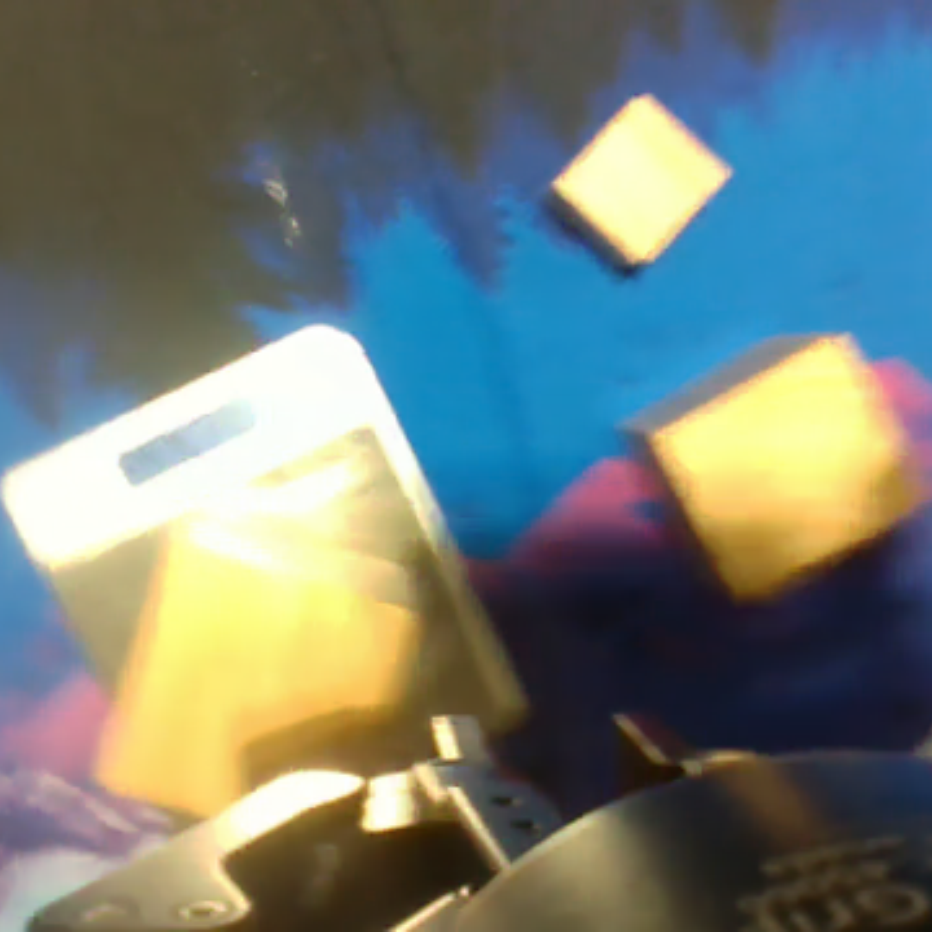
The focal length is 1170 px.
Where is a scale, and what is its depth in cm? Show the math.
Location: (185, 446)
Endpoints: (93, 672), (439, 514)
Apparent size = √((439 - 93)² + (672 - 514)²) = 380 px
True size ≈ 10.6 cm
Distance from the camera = focal length × true size / apparent size = 1170 × 10.6 / 380 = 32.6 cm
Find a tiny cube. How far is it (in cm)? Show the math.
Location: (640, 177)
Endpoints: (588, 145), (680, 231)
Apparent size = √((680 - 588)² + (231 - 145)²) = 126 px
True size ≈ 3.2 cm
Distance from the camera = focal length × true size / apparent size = 1170 × 3.2 / 126 = 29.7 cm
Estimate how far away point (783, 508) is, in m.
0.286
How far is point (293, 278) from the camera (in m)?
0.330
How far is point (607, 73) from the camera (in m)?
0.322
